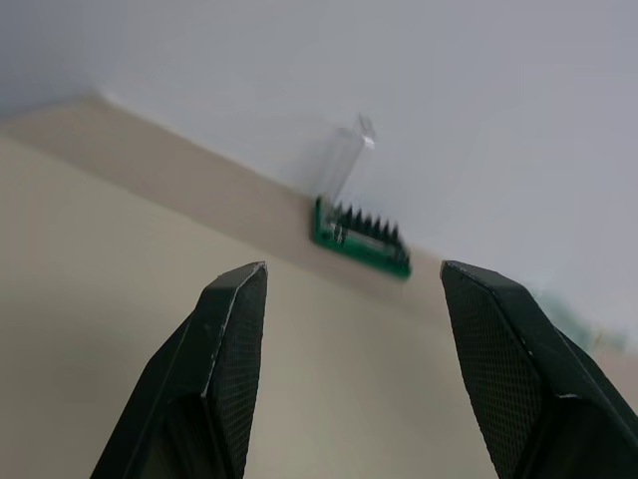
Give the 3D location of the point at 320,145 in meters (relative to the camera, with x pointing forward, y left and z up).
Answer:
(0.556, -0.002, 0.136)

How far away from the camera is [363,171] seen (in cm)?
57.2

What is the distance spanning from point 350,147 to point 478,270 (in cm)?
48.6

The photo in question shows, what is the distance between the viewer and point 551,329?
6.6cm

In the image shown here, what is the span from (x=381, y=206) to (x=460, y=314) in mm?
515

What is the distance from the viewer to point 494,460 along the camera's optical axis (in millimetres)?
72

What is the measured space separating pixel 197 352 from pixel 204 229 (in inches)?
14.37

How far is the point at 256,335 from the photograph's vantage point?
8.9 centimetres

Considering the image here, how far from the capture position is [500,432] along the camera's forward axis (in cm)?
7.0

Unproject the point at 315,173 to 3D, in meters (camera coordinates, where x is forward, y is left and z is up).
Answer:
(0.578, 0.005, 0.100)

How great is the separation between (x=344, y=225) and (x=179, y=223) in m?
0.224

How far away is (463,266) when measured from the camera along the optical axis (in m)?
0.094

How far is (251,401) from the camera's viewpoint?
0.080m

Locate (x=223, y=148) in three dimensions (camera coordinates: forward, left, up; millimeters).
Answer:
(569, 138, 135)

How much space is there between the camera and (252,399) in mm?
81

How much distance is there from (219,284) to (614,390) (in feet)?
0.226

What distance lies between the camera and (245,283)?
0.082 metres
